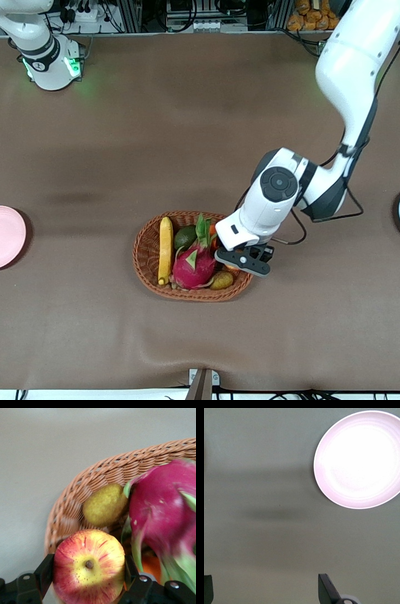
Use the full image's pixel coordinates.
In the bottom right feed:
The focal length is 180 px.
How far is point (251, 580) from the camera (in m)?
0.58
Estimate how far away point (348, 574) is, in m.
0.48
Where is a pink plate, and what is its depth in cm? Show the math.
Location: (365, 458)
Opposite edges: (332, 426), (398, 492)
Apparent size = sqrt((398 - 332)^2 + (492 - 426)^2) = 93 px
Actual size: about 19.8 cm
Depth = focal length * actual size / apparent size = 180 * 19.8 / 93 = 38.3 cm
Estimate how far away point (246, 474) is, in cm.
46.8
